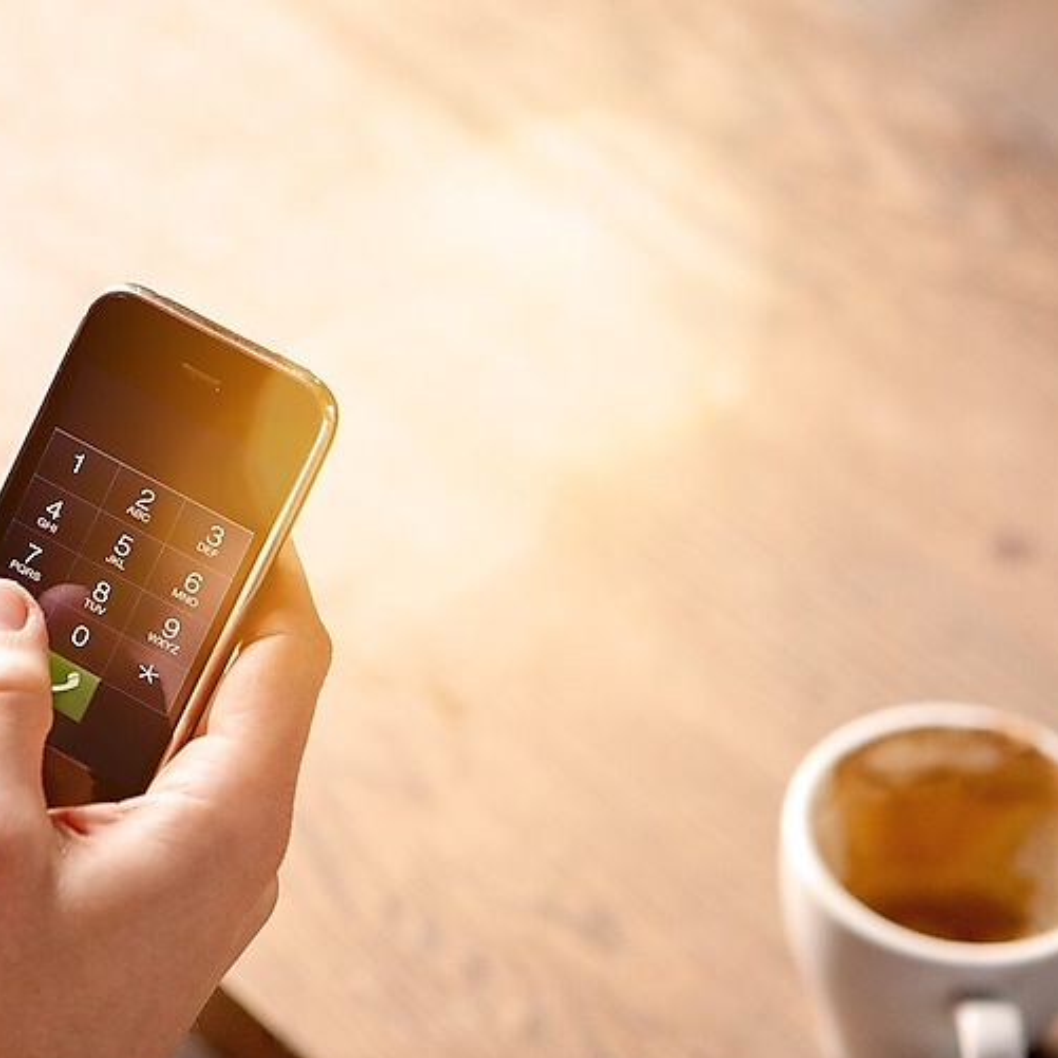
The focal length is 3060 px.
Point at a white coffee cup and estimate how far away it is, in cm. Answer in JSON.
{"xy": [947, 898], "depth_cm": 70.4}
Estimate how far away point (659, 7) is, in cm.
97.3
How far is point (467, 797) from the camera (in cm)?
75.2
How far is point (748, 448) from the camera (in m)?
0.829
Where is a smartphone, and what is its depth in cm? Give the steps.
Location: (142, 531)
Edge pixels: (49, 801), (218, 328)
Apparent size = √((218 - 49)² + (801 - 328)²) = 502 px
Physical size ≈ 11.3 cm
Depth = focal length × physical size / apparent size = 3060 × 11.3 / 502 = 68.9 cm
